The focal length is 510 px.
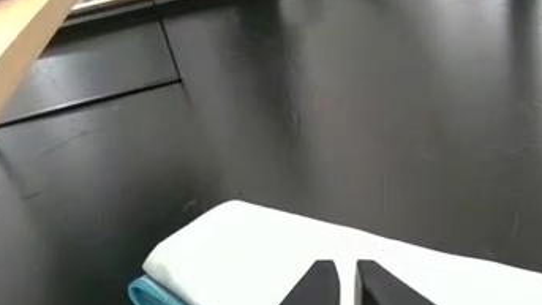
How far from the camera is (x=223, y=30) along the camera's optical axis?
0.59m

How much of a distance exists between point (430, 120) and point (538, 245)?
0.433ft

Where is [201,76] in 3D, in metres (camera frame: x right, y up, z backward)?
(-0.065, 0.071, -0.498)

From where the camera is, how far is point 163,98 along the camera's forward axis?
1.561 feet

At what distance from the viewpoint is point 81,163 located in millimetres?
410

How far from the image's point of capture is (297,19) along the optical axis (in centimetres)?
56.8

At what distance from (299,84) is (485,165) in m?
0.19

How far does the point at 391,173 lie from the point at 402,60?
159mm

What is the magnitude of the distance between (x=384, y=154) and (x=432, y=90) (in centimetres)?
8.5

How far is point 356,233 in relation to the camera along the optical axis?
0.26m

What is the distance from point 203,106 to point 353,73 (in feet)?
0.43

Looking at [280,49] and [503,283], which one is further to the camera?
[280,49]

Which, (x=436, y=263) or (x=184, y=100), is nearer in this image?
(x=436, y=263)

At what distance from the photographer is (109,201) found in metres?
0.36

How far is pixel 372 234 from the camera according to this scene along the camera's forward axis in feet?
0.89

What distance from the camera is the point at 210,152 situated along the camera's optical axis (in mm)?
379

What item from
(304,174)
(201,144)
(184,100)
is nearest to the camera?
(304,174)

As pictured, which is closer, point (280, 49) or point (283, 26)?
point (280, 49)

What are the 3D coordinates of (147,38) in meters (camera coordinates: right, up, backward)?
(-0.143, 0.131, -0.619)

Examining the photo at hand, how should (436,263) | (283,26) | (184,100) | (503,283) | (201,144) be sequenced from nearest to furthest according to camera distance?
(503,283) < (436,263) < (201,144) < (184,100) < (283,26)

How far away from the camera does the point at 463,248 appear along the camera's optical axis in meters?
0.25

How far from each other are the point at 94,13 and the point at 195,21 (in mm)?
181

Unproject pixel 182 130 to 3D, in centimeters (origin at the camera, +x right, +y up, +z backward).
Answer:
(-7.0, 1.7, -41.9)
